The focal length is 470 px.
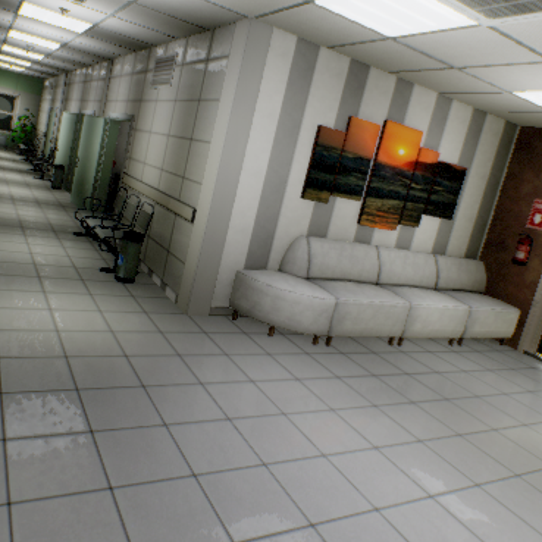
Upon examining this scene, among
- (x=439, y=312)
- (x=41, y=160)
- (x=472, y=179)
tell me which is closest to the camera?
(x=439, y=312)

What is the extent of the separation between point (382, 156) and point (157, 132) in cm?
322

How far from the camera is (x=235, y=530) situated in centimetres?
255

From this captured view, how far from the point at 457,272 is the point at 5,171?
1230 cm

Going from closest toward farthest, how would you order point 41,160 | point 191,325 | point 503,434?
point 503,434 < point 191,325 < point 41,160

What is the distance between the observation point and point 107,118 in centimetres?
903

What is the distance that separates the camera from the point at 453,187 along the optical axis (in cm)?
707

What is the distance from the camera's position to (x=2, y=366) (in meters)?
3.37

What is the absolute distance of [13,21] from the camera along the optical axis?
7.40m

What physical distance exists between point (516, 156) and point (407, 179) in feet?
7.58

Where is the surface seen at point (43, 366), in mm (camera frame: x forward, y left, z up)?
(3521, 1752, -718)

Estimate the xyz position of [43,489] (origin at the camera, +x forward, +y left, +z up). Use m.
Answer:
(2.42, 1.18, -1.11)

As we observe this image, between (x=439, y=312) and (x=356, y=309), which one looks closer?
(x=356, y=309)

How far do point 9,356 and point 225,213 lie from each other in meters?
2.62

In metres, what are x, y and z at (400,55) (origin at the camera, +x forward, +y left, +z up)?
(4.96, -1.35, 2.32)

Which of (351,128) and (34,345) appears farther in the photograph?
(351,128)

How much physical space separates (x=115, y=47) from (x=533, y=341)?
8326mm

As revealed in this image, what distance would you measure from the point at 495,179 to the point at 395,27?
4.33 metres

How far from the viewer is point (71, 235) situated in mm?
7551

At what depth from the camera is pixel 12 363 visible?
135 inches

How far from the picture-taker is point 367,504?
10.1 ft

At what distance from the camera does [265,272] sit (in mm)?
5544

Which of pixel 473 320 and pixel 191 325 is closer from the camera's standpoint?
pixel 191 325
